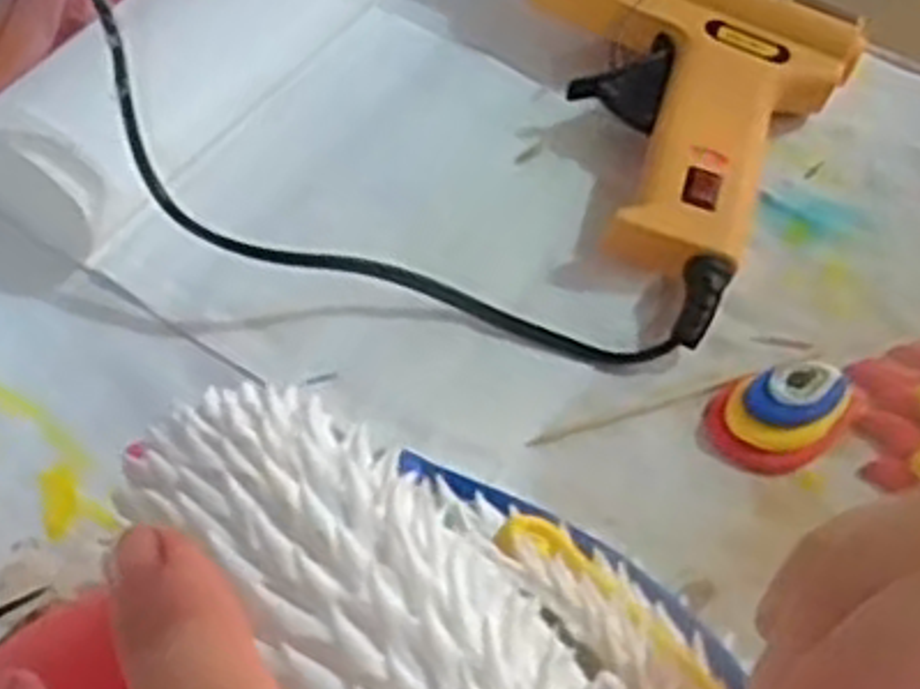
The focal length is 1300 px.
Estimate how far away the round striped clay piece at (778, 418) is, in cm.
36.5
